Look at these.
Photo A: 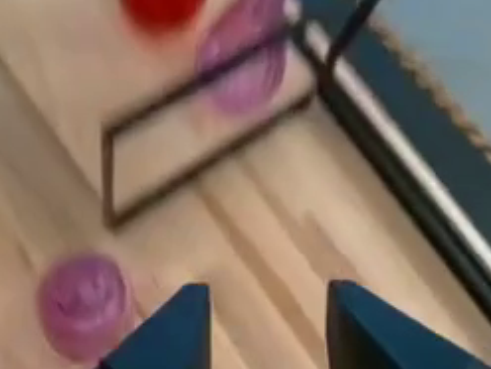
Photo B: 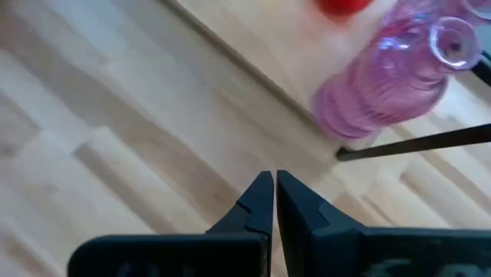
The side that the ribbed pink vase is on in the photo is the right.
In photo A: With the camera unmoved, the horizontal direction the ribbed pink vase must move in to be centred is right.
